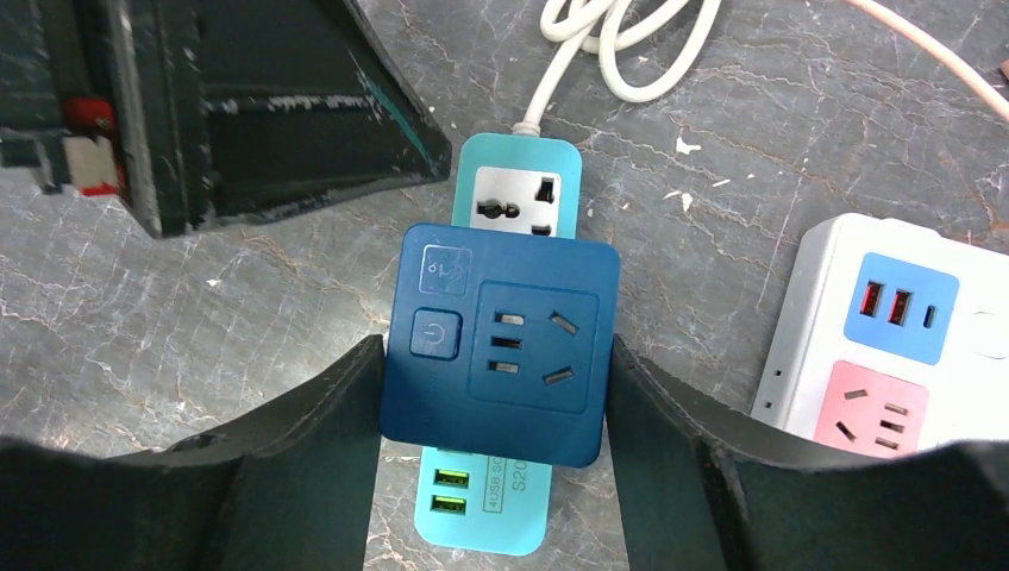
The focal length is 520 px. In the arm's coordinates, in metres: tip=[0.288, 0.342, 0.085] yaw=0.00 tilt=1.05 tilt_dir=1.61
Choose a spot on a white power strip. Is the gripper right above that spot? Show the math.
White power strip: at (884, 381)
Where the gripper would land: (496, 345)
Error right in the picture ~ 0.135 m
Error up in the picture ~ -0.012 m
Picture right, in the arm's axes = (cos(yaw), sin(yaw)) = (cos(0.00), sin(0.00)) = (1.000, 0.000)
Picture up, in the arm's axes = (-sin(yaw), cos(yaw)) = (0.000, 1.000)
Move = error right * picture right + error up * picture up = 0.135 * (1.000, 0.000) + (-0.012) * (0.000, 1.000) = (0.135, -0.012) m
New position = tip + move = (0.288, 0.342) + (0.135, -0.012) = (0.423, 0.330) m
Length of the move = sqrt(0.135**2 + (-0.012)**2) = 0.136 m
Lined up (within 0.02 m)? 0.136 >= 0.02, so no
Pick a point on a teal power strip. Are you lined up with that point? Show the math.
Teal power strip: at (481, 493)
Where the gripper would land: (496, 345)
Error right in the picture ~ -0.010 m
Error up in the picture ~ -0.052 m
Picture right, in the arm's axes = (cos(yaw), sin(yaw)) = (cos(0.00), sin(0.00)) = (1.000, 0.000)
Picture up, in the arm's axes = (-sin(yaw), cos(yaw)) = (0.000, 1.000)
Move = error right * picture right + error up * picture up = -0.010 * (1.000, 0.000) + (-0.052) * (0.000, 1.000) = (-0.010, -0.052) m
New position = tip + move = (0.288, 0.342) + (-0.010, -0.052) = (0.278, 0.290) m
Length of the move = sqrt((-0.010)**2 + (-0.052)**2) = 0.053 m
Lined up (within 0.02 m)? 0.053 >= 0.02, so no
